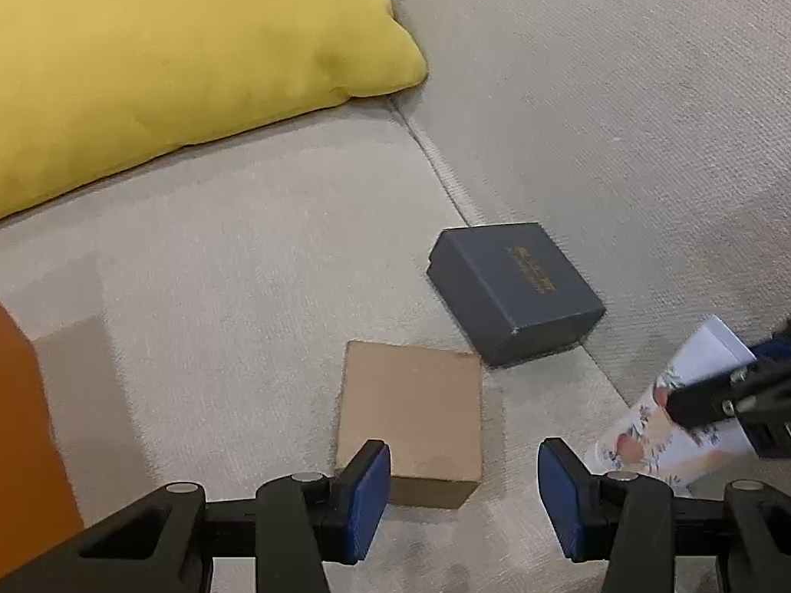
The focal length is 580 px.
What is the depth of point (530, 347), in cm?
32.8
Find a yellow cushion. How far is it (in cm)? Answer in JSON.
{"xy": [100, 7], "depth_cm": 30.9}
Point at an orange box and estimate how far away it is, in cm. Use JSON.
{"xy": [5, 505], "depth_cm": 14.7}
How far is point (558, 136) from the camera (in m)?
0.367
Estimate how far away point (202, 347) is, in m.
0.309
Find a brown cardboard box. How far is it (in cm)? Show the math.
Location: (415, 398)
Edge pixels: (404, 504), (418, 346)
Size in the image = sqrt((418 - 404)**2 + (504 - 346)**2) = 159 px
Actual size ~ 6.9 cm
Distance from the camera = focal length * actual size / size in the image = 580 * 6.9 / 159 = 25.2 cm
